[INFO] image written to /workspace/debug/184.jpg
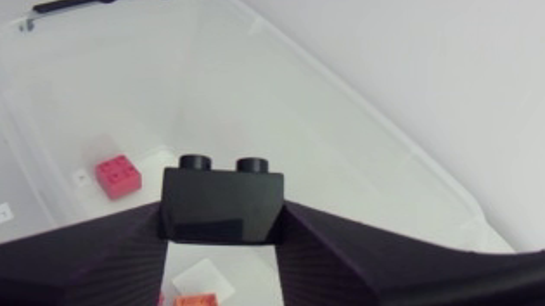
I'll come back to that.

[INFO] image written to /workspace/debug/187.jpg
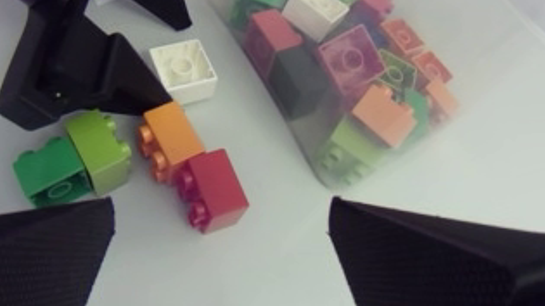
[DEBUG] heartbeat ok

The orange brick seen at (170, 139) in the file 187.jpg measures 0.028 m across.
